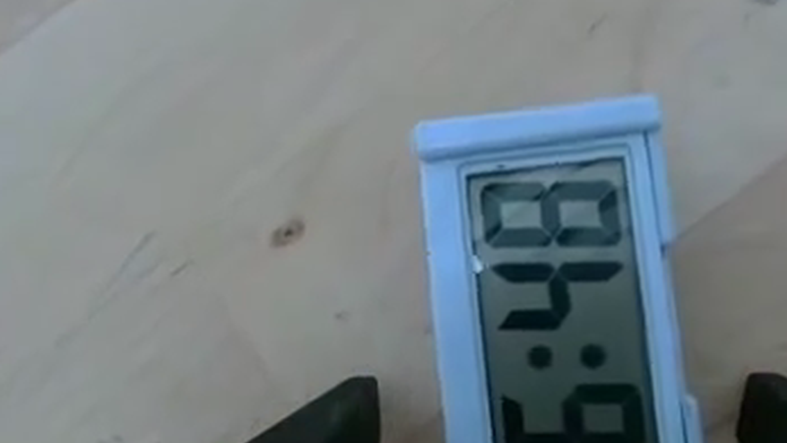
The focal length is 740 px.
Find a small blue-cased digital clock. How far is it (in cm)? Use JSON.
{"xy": [573, 426], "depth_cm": 9.6}
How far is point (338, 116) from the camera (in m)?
0.111
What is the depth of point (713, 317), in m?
0.105
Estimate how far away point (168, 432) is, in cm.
11.0
